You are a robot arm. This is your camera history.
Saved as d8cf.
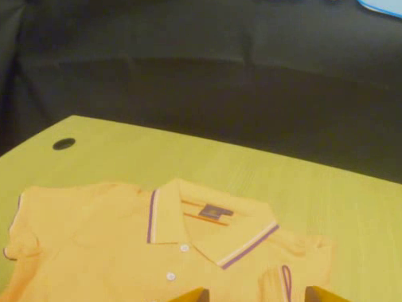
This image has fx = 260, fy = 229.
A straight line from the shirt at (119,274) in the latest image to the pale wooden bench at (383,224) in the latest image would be 36.6 centimeters long.
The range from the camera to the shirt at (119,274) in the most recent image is 24.0 centimeters.
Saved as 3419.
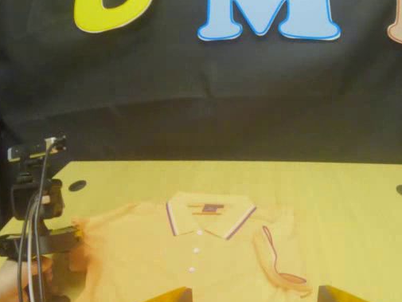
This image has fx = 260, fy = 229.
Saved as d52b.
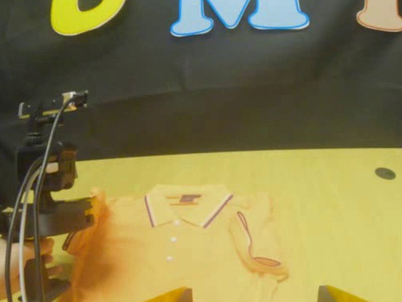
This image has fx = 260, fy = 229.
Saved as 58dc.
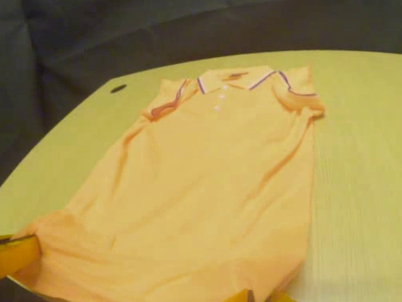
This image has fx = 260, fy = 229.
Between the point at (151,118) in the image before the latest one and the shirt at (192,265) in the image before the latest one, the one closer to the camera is the shirt at (192,265) in the image before the latest one.
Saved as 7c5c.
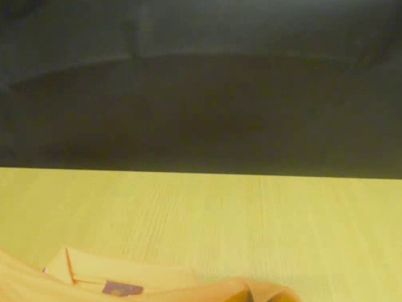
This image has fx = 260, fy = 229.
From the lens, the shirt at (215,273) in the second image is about 34.2 centimeters away.
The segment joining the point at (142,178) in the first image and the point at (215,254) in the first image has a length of 19.8 centimeters.
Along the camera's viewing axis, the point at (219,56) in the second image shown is 61.1 centimeters out.
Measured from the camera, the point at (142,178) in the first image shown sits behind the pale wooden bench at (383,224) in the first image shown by 12.0 centimeters.
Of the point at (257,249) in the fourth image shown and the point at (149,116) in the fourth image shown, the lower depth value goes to the point at (257,249) in the fourth image shown.
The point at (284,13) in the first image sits 40.2 centimeters from the camera.
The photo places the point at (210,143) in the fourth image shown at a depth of 36.0 centimeters.
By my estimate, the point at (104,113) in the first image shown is 66.1 centimeters from the camera.
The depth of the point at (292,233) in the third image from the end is 37.8 centimeters.
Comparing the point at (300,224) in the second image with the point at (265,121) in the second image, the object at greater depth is the point at (265,121) in the second image.
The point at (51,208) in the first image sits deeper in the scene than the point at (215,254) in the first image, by 7.7 centimeters.
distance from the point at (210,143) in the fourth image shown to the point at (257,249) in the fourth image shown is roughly 19.2 centimeters
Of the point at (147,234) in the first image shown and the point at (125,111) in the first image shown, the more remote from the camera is the point at (125,111) in the first image shown.
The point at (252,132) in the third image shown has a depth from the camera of 67.7 centimeters.
